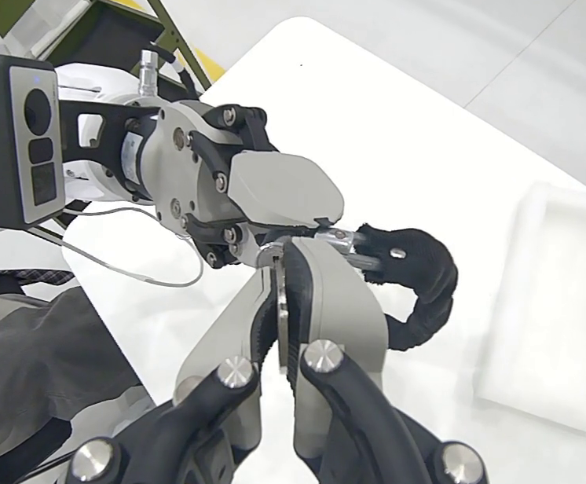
- pixel <28, 87> distance to camera (millimetres): 154
- viewer distance to pixel <345, 23> (millimetres): 1444
- distance between pixel <74, 31> and pixel <91, 68> (millimetres): 1024
- pixel <339, 177> camera depth (millimetres): 550
